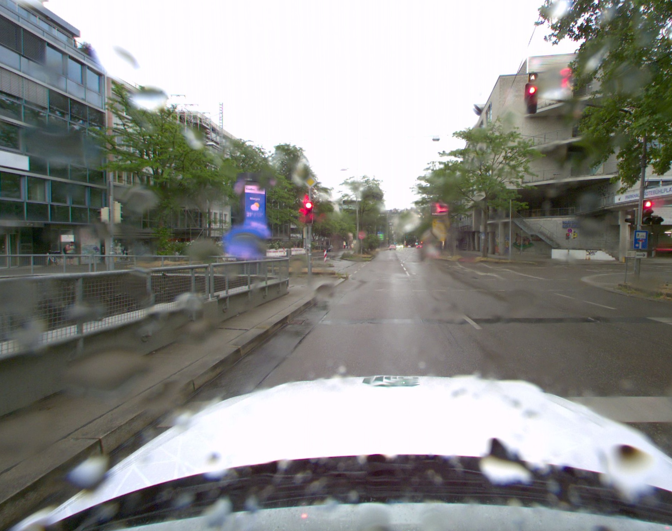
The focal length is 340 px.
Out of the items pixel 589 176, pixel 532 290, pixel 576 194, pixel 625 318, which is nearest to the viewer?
pixel 625 318

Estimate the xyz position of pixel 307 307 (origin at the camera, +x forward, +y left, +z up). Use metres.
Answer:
(9.24, 0.68, -1.08)

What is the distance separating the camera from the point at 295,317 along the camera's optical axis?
7.94m

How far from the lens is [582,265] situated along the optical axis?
24581 mm

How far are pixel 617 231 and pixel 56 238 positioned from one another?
50.7m

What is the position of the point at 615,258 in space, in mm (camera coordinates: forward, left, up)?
(30083, -27636, 599)

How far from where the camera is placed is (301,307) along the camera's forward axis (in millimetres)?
8665

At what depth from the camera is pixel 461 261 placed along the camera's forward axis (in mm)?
33091

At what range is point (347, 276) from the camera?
17267 mm

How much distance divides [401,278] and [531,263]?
742 inches

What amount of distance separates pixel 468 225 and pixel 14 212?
199 ft

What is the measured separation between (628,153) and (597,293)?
6020 mm

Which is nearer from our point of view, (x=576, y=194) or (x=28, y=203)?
(x=28, y=203)

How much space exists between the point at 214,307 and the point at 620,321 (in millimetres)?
7924

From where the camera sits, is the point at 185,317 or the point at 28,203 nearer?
the point at 185,317

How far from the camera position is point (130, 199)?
1360 inches

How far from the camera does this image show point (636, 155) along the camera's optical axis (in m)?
11.1

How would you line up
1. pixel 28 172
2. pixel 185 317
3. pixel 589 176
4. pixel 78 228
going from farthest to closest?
pixel 589 176
pixel 78 228
pixel 28 172
pixel 185 317

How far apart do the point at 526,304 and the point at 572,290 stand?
3892 millimetres

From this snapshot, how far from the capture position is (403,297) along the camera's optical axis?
1065cm

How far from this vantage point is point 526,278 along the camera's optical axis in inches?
623

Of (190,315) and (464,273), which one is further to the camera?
(464,273)

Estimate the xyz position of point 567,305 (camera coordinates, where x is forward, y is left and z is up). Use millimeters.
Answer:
(8182, -6031, -1054)
